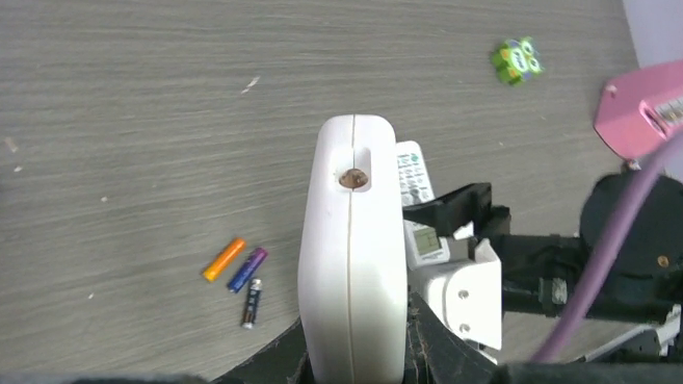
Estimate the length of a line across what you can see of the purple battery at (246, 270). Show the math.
Actual span ≈ 4.4 cm
Edge pixels: (231, 291), (263, 249)
Span in the image = √((263 - 231)² + (291 - 249)²) = 53 px
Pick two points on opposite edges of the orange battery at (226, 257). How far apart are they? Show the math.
Actual span ≈ 4.4 cm
Edge pixels: (206, 279), (243, 239)
Span in the image = √((243 - 206)² + (279 - 239)²) = 54 px
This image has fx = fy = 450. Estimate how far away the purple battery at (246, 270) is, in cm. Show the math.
Depth = focal length × actual span / span in the image = 450 × 4.4 / 53 = 37.4 cm
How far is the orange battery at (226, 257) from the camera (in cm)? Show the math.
Depth = focal length × actual span / span in the image = 450 × 4.4 / 54 = 36.7 cm
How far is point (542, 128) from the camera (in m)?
0.606
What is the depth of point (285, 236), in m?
0.407
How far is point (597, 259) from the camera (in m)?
0.223
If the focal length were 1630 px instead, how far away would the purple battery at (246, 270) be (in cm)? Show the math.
Depth = focal length × actual span / span in the image = 1630 × 4.4 / 53 = 135.3 cm
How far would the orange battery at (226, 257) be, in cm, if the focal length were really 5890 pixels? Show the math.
Depth = focal length × actual span / span in the image = 5890 × 4.4 / 54 = 479.9 cm
